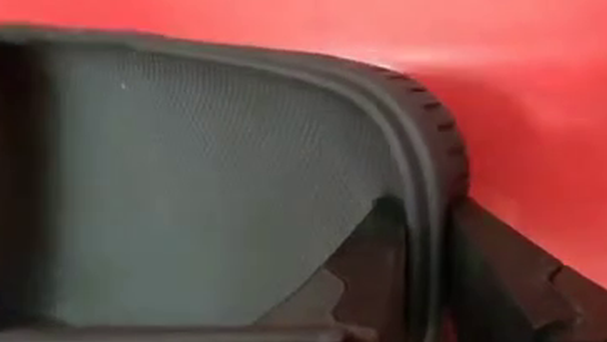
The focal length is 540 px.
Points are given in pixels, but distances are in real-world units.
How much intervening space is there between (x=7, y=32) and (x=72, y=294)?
80 millimetres

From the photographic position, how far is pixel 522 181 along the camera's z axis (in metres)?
0.156

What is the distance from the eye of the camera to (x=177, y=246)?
0.161 meters

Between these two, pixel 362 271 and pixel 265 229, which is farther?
pixel 265 229

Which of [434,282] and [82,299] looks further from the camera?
[82,299]

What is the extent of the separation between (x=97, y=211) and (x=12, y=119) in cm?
3.9

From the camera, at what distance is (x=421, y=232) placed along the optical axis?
9.7 centimetres

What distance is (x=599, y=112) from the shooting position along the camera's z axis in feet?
0.471

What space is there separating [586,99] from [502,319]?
0.101m

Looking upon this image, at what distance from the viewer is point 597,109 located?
5.65 inches

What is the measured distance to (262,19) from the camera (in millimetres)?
182

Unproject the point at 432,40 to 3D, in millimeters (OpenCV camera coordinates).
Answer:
(40, -40, 161)

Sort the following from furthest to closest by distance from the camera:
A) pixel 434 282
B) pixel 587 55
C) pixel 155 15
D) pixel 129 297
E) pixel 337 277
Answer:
pixel 155 15
pixel 129 297
pixel 587 55
pixel 434 282
pixel 337 277

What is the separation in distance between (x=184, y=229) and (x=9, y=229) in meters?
0.065

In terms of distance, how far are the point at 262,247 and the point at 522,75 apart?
89mm

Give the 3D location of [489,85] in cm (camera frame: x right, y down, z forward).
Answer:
(5.6, -2.6, 15.6)

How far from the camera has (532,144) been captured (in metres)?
0.153

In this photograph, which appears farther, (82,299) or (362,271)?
(82,299)

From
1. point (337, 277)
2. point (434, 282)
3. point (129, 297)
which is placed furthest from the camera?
point (129, 297)

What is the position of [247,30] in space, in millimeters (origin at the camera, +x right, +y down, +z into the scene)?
(-18, -48, 185)

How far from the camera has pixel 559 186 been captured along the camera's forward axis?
151 mm

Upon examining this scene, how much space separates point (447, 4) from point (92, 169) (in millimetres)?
117

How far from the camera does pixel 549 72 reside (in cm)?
14.8
